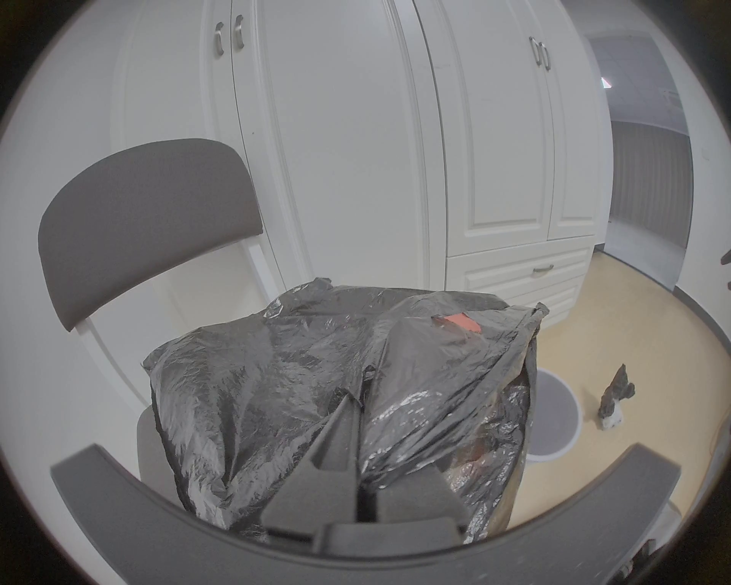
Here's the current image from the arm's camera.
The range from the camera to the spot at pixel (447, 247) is 0.45 m.
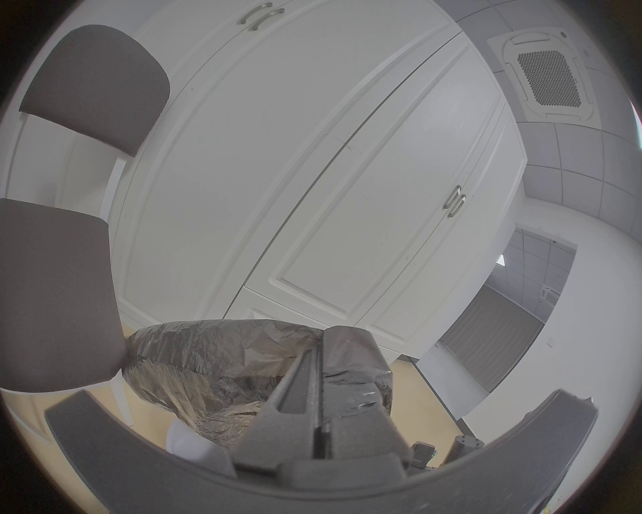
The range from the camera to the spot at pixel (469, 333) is 4.28 m.
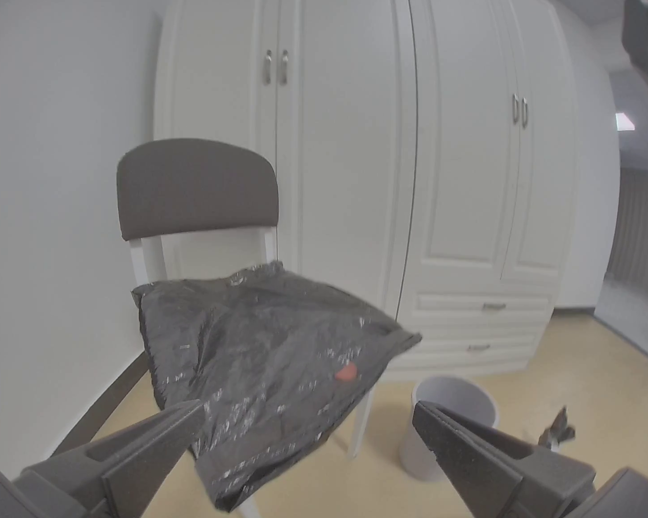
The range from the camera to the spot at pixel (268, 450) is 0.15 m.
